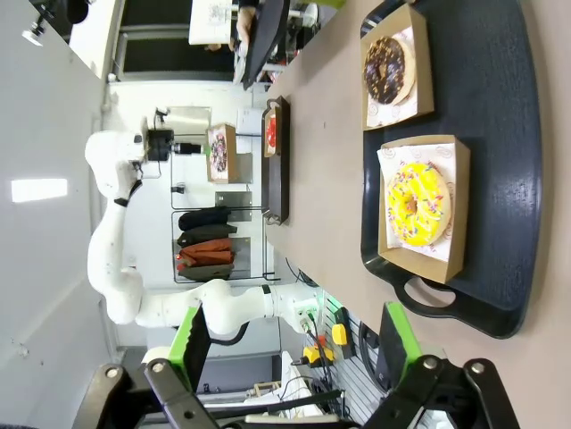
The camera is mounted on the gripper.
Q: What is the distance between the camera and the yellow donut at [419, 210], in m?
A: Approximately 0.329 m
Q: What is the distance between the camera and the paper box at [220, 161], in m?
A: Approximately 0.758 m
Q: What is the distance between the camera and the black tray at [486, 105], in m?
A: Approximately 0.260 m
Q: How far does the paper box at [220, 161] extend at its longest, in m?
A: Approximately 0.141 m
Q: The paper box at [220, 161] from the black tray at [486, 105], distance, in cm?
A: Approximately 61.2 cm
